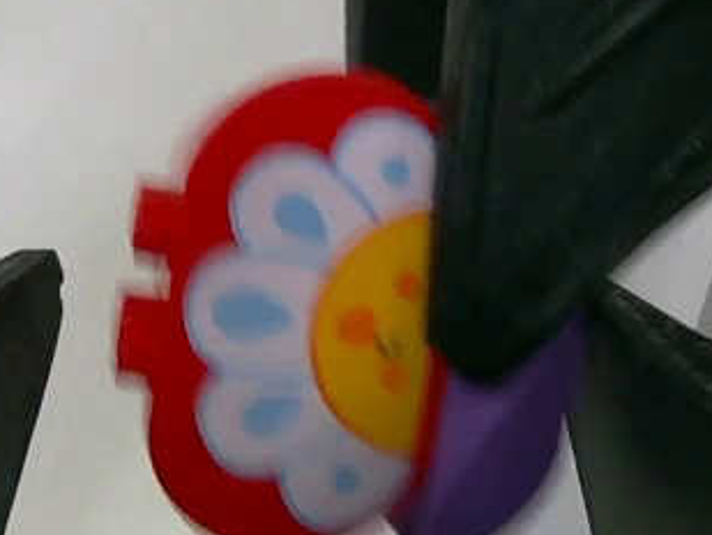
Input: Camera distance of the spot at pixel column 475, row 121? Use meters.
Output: 0.112 meters
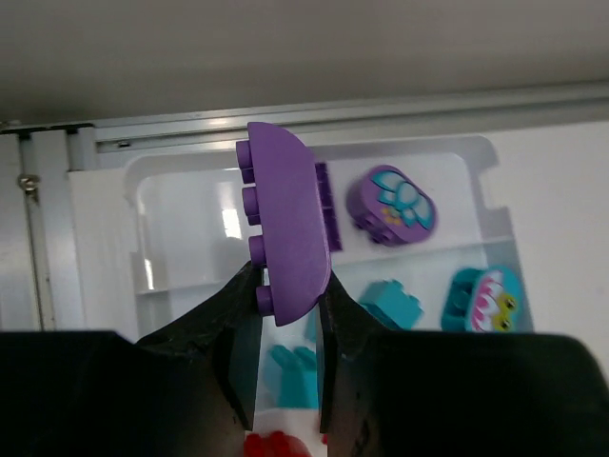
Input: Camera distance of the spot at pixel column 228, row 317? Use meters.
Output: 0.091 meters
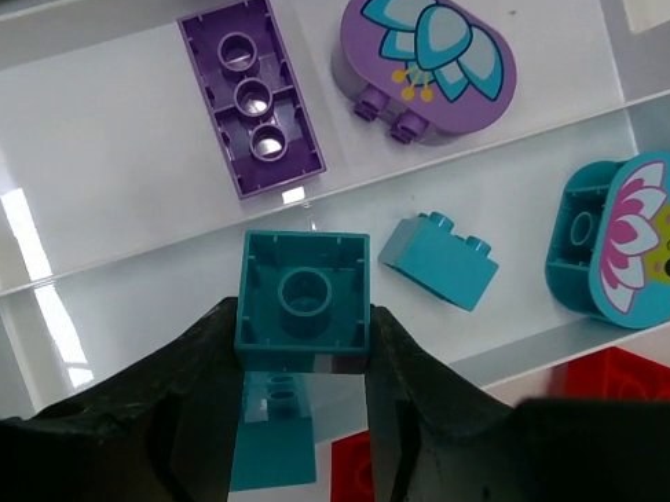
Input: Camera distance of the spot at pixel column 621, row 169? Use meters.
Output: 0.188 meters
